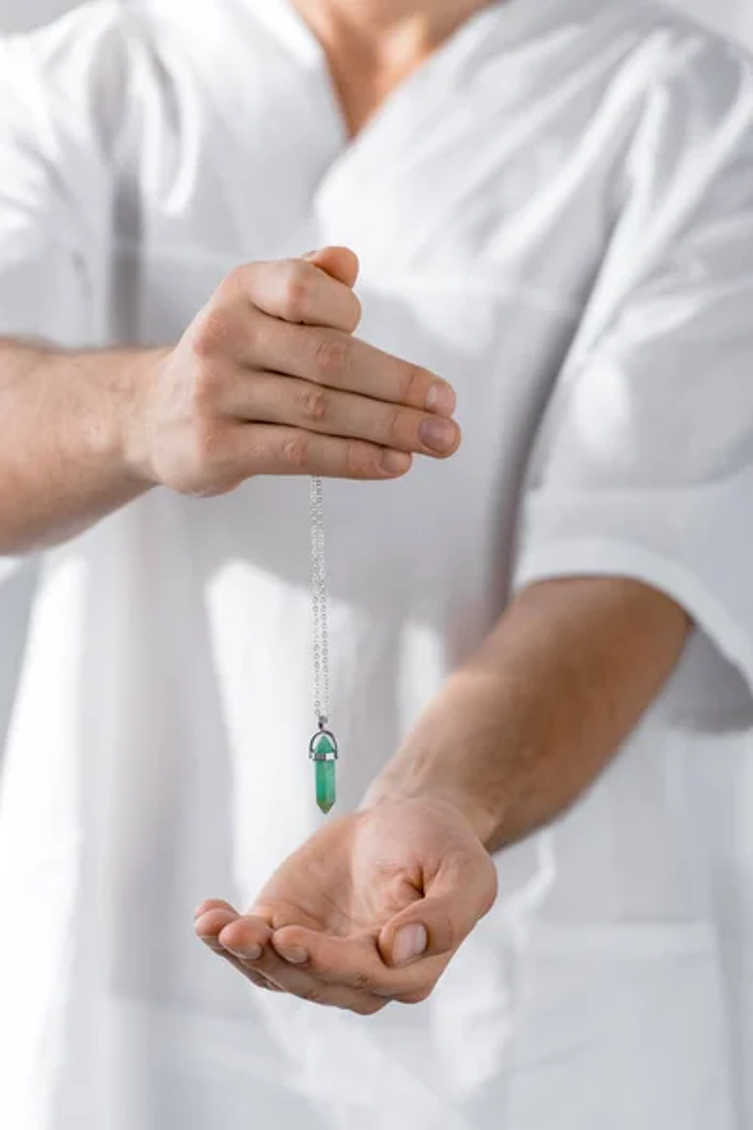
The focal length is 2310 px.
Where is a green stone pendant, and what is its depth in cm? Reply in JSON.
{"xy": [324, 769], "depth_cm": 115.3}
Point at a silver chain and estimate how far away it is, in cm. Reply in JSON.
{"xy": [319, 603], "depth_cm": 127.7}
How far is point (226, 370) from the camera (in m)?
1.036
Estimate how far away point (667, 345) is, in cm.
126.2
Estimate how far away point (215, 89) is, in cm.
132.7
